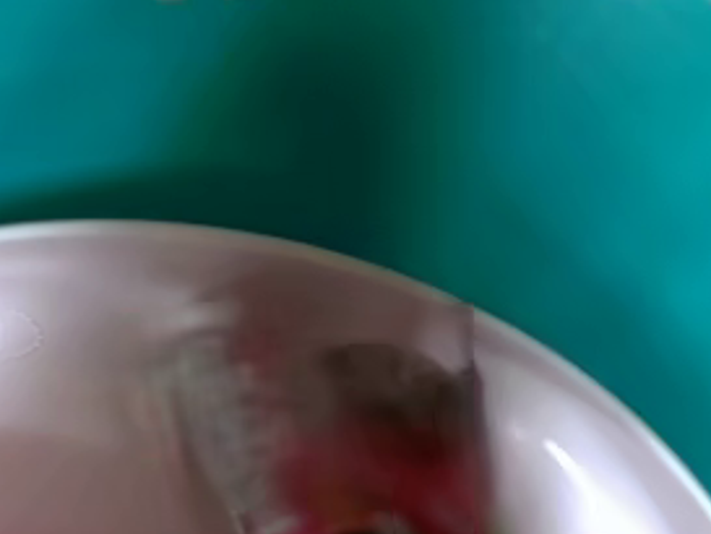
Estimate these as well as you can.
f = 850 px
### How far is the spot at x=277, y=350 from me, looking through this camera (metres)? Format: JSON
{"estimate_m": 0.118}

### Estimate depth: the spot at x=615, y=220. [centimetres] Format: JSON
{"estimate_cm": 11.9}

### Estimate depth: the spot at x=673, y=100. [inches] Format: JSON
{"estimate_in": 4.5}

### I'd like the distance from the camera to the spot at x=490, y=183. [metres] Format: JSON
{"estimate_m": 0.119}

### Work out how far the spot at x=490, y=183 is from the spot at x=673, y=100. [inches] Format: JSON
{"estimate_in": 1.1}

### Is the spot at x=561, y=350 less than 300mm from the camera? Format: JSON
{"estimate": true}

